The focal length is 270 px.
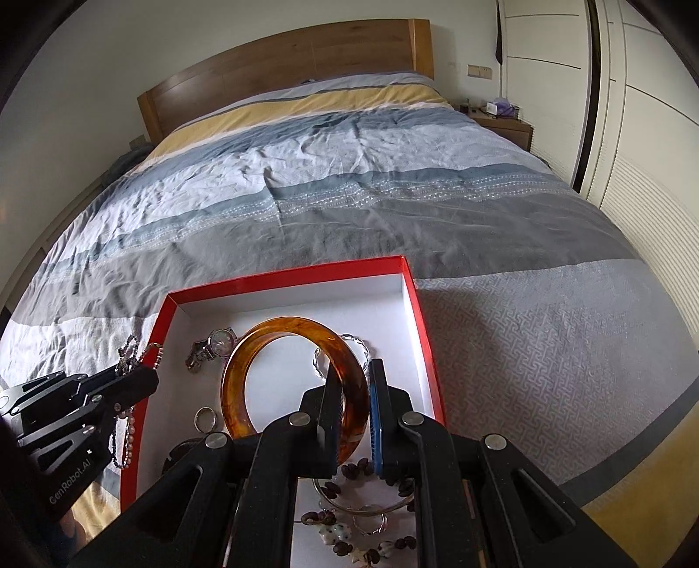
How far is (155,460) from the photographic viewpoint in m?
0.132

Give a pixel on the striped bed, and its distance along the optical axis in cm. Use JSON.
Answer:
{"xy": [350, 183], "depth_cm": 37.2}

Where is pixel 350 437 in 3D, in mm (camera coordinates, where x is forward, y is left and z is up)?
(102, 2, -58)

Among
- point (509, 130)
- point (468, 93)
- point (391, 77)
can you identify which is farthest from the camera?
point (468, 93)

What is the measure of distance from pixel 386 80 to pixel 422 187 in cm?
104.3

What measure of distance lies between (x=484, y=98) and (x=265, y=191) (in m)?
1.690

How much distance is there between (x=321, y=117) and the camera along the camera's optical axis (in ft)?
2.585

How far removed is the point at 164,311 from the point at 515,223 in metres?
0.376

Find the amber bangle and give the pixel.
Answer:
(280, 345)

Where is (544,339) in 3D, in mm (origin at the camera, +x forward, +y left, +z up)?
(166, -143, -31)

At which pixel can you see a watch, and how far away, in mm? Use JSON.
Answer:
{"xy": [216, 345], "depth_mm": 187}

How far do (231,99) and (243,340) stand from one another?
1.699m

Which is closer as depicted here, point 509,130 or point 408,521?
point 408,521

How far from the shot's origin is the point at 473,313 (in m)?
0.191

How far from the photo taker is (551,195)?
0.309 meters

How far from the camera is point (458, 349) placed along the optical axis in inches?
6.84

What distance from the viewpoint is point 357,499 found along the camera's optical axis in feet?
0.399

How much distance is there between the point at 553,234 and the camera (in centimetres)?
24.8

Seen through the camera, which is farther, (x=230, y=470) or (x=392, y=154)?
(x=392, y=154)

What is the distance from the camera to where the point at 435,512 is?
4.3cm

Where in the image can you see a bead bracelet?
(342,550)
